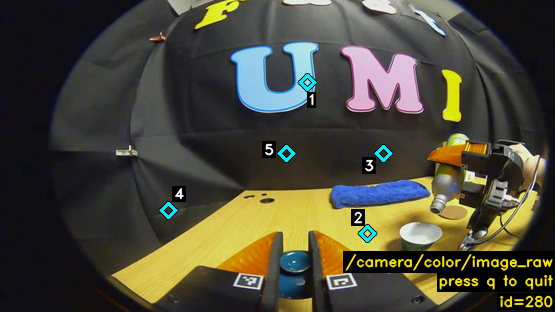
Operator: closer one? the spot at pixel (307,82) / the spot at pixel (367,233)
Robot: the spot at pixel (367,233)
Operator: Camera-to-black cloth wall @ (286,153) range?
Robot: 67.7 cm
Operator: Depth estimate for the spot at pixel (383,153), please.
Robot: 61.4 cm
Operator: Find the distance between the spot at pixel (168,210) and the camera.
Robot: 55.3 cm
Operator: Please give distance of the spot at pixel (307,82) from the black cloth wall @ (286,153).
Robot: 32.8 cm
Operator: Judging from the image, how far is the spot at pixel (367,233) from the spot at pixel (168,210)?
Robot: 70.2 cm
